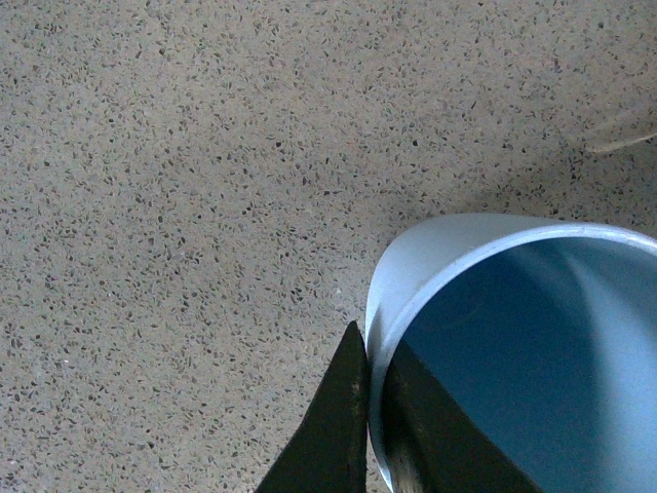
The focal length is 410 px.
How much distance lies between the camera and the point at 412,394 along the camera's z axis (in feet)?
0.239

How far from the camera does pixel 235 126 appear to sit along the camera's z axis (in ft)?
0.631

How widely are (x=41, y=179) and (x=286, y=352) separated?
0.140 meters

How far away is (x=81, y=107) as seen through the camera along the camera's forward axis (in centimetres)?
19.0

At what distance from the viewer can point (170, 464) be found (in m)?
0.191

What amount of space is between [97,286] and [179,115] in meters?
0.088

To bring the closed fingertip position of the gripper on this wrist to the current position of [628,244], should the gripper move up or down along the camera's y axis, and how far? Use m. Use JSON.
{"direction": "up", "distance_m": 0.023}

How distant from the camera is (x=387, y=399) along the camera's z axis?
0.259 ft

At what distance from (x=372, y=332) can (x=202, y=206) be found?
12.6 centimetres

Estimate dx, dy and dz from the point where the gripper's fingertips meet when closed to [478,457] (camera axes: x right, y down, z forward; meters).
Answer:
(0.014, 0.009, -0.041)

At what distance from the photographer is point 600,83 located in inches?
7.88

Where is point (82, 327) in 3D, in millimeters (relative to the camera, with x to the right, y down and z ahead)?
(-114, 34, 189)

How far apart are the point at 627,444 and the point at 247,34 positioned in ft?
0.694

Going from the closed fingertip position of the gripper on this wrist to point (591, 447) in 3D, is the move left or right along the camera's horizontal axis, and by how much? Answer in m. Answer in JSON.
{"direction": "right", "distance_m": 0.065}

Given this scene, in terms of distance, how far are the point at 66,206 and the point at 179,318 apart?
7.4cm

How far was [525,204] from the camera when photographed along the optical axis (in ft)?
0.651

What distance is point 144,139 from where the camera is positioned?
0.626 feet

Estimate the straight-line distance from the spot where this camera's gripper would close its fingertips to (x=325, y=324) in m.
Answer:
0.094

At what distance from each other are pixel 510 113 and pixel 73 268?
0.221 m

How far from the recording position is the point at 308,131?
0.635 feet

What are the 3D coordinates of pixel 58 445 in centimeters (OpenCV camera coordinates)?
(-12.6, 8.9, 18.9)

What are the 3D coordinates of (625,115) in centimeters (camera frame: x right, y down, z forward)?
(14.7, -6.8, 20.1)
